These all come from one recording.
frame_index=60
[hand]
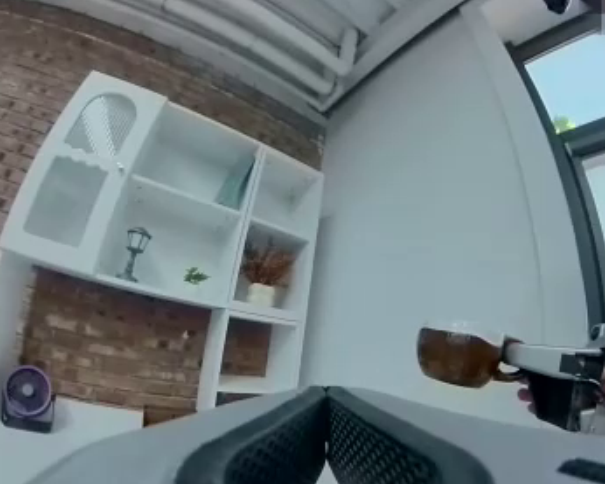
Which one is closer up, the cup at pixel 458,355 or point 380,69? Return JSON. {"result": "cup at pixel 458,355"}
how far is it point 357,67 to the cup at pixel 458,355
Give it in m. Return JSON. {"result_m": 1.695}
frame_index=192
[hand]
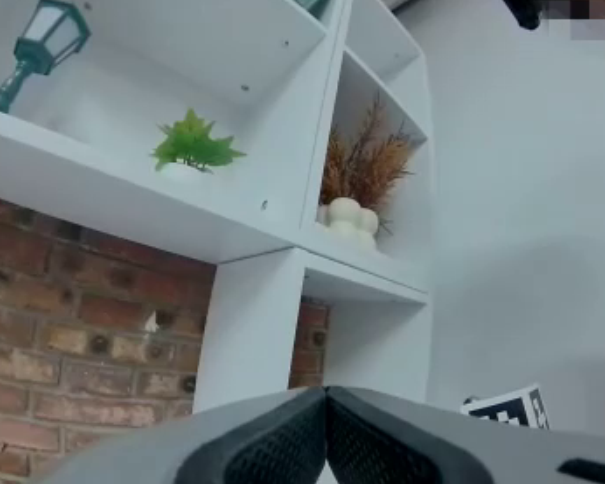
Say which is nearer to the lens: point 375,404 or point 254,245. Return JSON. {"result": "point 375,404"}
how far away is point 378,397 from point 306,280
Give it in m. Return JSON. {"result_m": 0.240}
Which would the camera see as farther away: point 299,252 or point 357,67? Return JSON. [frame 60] {"result": "point 357,67"}
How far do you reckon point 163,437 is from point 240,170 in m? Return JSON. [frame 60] {"result_m": 0.984}
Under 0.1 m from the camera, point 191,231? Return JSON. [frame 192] {"result": false}
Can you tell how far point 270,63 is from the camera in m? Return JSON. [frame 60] {"result_m": 1.344}
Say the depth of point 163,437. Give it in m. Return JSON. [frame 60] {"result_m": 0.064}
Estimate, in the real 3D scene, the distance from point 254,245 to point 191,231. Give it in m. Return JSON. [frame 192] {"result_m": 0.068}
